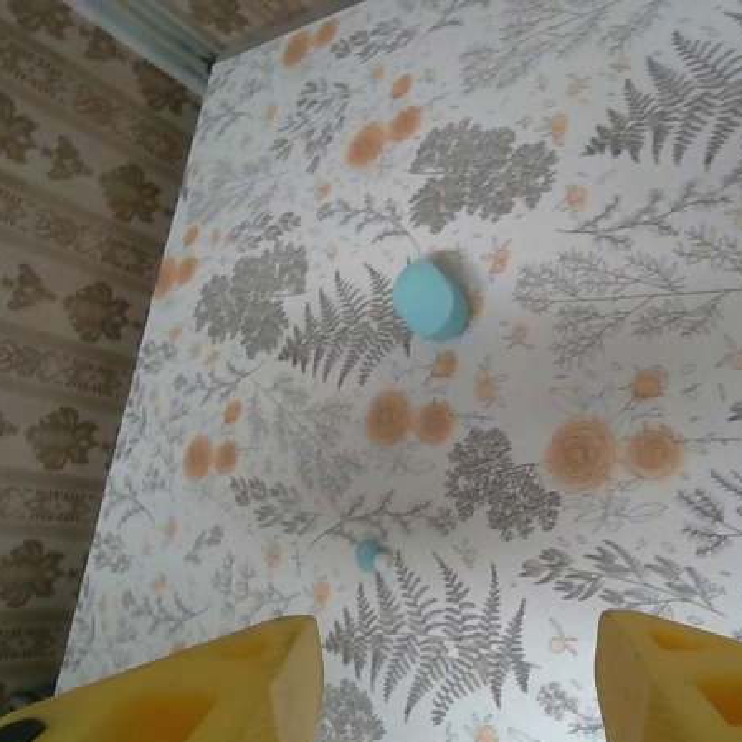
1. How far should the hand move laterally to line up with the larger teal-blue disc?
Left by 0.4 inches.
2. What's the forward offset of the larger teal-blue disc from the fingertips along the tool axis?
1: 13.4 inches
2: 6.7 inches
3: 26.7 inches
1: 13.4 inches
